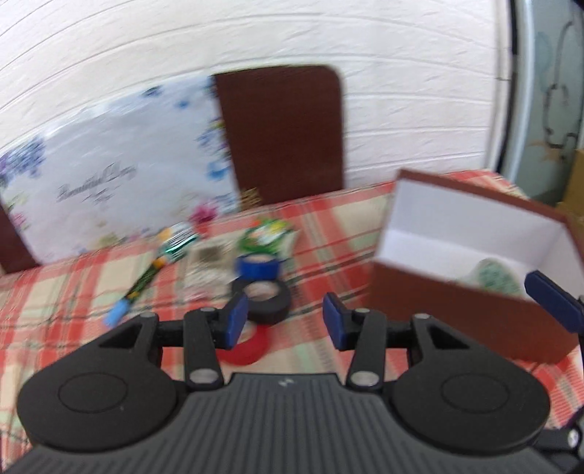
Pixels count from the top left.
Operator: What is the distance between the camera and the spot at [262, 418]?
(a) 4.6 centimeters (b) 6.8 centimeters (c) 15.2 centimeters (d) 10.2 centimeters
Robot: a
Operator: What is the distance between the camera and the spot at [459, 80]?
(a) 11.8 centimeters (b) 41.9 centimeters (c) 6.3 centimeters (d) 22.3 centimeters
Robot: b
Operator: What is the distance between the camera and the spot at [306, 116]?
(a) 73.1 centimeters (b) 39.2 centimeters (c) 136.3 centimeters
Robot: b
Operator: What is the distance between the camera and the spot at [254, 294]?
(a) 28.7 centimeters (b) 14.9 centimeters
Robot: a
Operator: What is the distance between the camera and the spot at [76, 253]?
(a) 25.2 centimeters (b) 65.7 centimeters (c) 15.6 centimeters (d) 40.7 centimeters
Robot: d
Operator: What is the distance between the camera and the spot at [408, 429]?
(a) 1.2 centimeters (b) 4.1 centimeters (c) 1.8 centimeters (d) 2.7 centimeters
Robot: b
